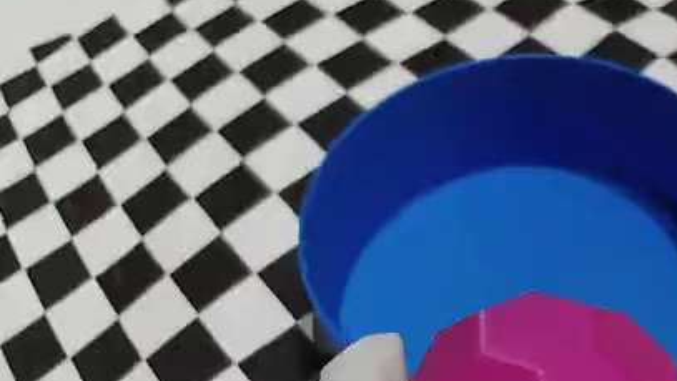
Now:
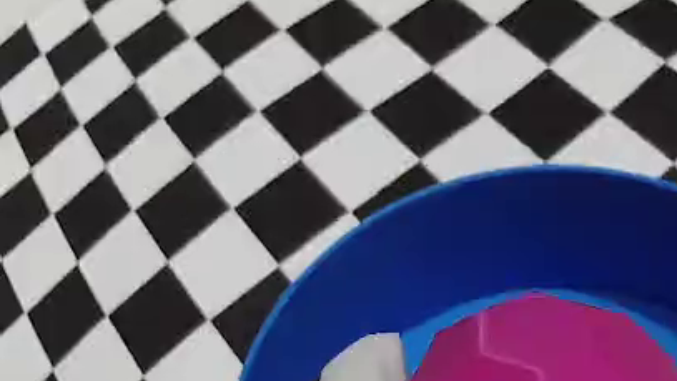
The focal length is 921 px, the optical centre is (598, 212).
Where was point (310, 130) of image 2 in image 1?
[354, 75]
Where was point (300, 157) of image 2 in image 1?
[346, 92]
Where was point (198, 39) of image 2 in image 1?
[264, 21]
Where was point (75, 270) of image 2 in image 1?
[163, 175]
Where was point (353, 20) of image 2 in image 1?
[385, 8]
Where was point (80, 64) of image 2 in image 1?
[165, 40]
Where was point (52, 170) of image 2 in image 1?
[143, 109]
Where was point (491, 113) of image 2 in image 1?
hidden
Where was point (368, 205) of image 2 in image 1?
hidden
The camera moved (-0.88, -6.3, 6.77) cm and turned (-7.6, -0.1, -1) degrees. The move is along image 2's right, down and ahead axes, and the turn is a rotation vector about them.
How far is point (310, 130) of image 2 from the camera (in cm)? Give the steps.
Same point in image 1: (354, 75)
Lens distortion: too large to triangulate
Estimated depth ≈ 20.6 cm
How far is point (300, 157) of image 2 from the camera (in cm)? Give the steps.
Same point in image 1: (346, 92)
Lens distortion: too large to triangulate
Estimated depth ≈ 20.2 cm
